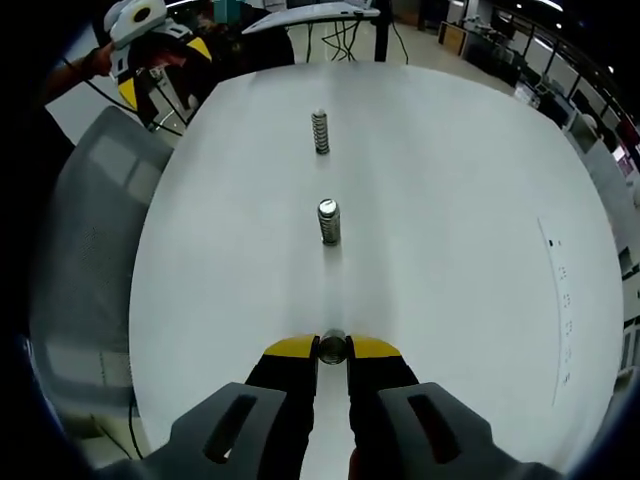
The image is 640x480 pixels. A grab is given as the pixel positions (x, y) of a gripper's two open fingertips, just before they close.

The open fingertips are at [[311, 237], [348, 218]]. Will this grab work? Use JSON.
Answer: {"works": true}

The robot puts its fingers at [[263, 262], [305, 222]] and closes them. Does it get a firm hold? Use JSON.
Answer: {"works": false, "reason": "finger_hits_object"}

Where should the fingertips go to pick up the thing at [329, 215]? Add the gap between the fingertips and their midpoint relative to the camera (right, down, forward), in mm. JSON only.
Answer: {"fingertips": [[307, 229], [353, 226]], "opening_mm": 36, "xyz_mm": [2, -13, 164]}

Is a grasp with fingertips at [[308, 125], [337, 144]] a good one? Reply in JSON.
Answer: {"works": true}

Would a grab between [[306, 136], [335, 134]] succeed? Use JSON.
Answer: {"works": true}

